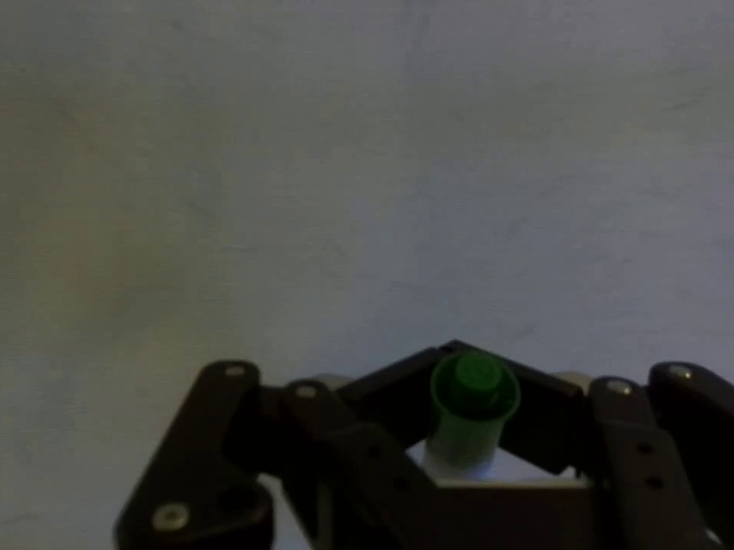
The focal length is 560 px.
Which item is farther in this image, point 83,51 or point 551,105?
point 551,105

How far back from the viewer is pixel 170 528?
8.2 centimetres

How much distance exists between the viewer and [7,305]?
0.563 ft

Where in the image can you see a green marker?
[475,416]

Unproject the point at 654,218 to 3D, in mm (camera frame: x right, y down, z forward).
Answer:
(96, -19, 194)

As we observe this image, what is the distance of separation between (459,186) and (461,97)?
27mm

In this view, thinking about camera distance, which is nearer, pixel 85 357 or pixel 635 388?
pixel 635 388

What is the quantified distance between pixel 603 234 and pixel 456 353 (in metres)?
0.080

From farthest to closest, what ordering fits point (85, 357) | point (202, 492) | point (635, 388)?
point (85, 357) → point (635, 388) → point (202, 492)

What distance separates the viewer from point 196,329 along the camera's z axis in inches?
7.17

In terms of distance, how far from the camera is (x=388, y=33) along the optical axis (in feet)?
0.550

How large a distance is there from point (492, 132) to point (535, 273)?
0.050 m

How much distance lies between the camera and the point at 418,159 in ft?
0.583

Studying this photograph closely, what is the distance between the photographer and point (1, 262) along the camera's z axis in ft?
0.552

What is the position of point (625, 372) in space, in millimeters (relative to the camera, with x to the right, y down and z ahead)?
(92, 35, 206)

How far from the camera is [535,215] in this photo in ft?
0.616

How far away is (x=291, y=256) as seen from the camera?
0.591ft

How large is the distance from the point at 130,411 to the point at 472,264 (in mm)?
126
